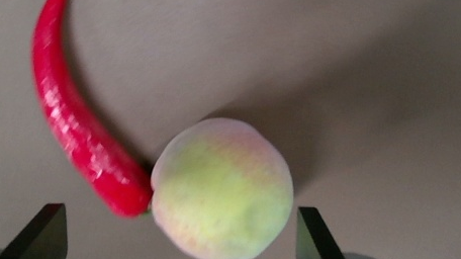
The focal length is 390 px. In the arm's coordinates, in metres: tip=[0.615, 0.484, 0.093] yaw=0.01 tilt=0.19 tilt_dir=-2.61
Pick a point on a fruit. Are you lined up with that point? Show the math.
Fruit: at (222, 200)
Spot straight below the gripper: (195, 186)
Offset right in the picture ≈ 0.013 m
Offset up in the picture ≈ -0.005 m
Picture right, in the arm's axes = (cos(yaw), sin(yaw)) = (cos(0.01), sin(0.01)) = (1.000, 0.010)
Picture up, in the arm's axes = (-sin(yaw), cos(yaw)) = (-0.010, 1.000)
Move = offset right * picture right + offset up * picture up = 0.013 * (1.000, 0.010) + (-0.005) * (-0.010, 1.000) = (0.013, -0.005) m
New position = tip + move = (0.615, 0.484) + (0.013, -0.005) = (0.628, 0.479) m
Distance to move = sqrt(0.013^2 + (-0.005)^2) = 0.014 m
Lined up (within 0.02 m)? 0.014 < 0.02, so yes
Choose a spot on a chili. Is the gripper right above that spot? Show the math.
Chili: at (97, 155)
Spot straight below the gripper: (195, 186)
Offset right in the picture ≈ -0.071 m
Offset up in the picture ≈ -0.007 m (measured in the arm's xy plane; from this camera angle, the point appears above the landing spot)
Picture right, in the arm's axes = (cos(yaw), sin(yaw)) = (cos(0.01), sin(0.01)) = (1.000, 0.010)
Picture up, in the arm's axes = (-sin(yaw), cos(yaw)) = (-0.010, 1.000)
Move = offset right * picture right + offset up * picture up = -0.071 * (1.000, 0.010) + (-0.007) * (-0.010, 1.000) = (-0.071, -0.008) m
New position = tip + move = (0.615, 0.484) + (-0.071, -0.008) = (0.544, 0.476) m
Distance to move = sqrt((-0.071)^2 + (-0.008)^2) = 0.071 m
Lined up (within 0.02 m)? 0.071 >= 0.02, so no
